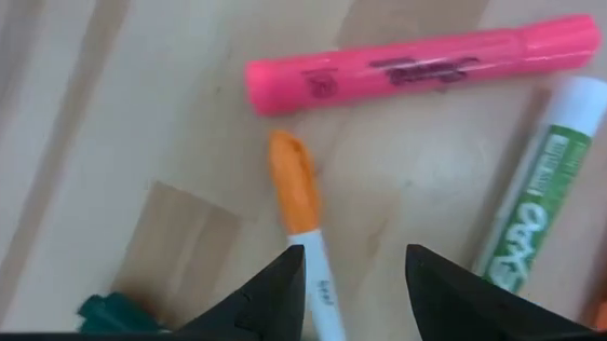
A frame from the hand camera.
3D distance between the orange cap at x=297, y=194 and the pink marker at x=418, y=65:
6 centimetres
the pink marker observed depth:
12 centimetres
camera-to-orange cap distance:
12 centimetres
